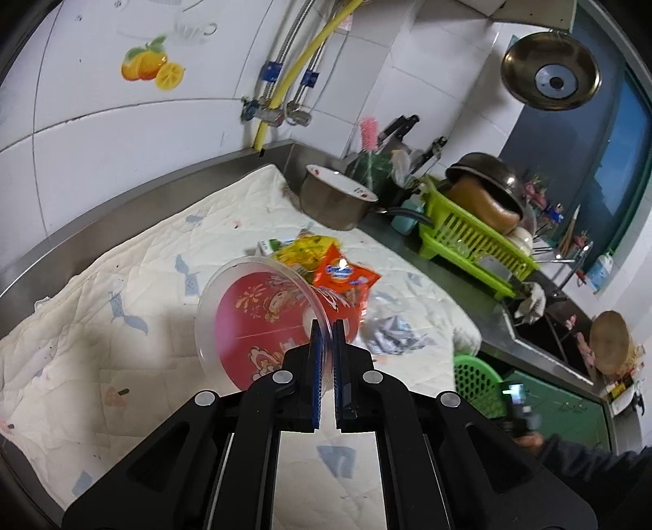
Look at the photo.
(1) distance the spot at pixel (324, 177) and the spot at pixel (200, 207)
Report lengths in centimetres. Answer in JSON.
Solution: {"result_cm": 33.9}
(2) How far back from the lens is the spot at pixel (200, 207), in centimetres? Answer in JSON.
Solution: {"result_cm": 36.9}
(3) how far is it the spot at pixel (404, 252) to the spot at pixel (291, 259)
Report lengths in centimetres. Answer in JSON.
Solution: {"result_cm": 41.7}
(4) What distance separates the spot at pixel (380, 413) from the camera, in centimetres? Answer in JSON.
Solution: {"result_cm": 6.1}
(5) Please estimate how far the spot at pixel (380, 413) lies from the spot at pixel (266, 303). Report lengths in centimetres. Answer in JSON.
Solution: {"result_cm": 10.6}
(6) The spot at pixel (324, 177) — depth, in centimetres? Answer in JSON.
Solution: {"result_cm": 61.2}
